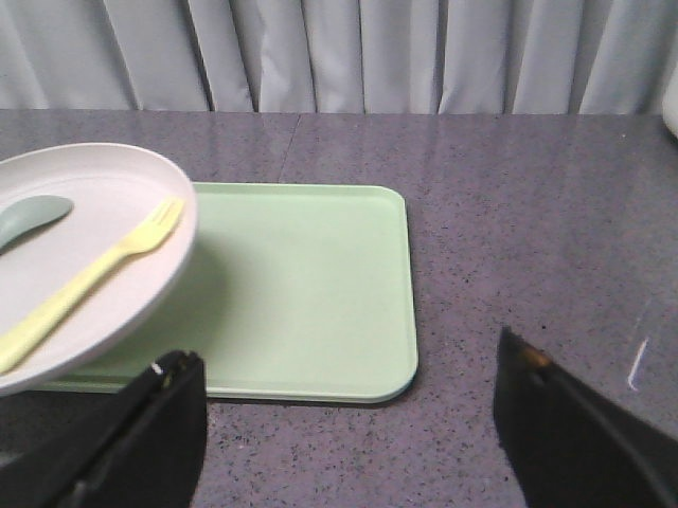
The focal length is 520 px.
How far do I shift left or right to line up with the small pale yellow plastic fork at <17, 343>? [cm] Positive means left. 19.7
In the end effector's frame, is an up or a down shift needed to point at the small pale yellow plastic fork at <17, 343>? down
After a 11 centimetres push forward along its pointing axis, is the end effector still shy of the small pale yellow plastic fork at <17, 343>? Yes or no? Yes.
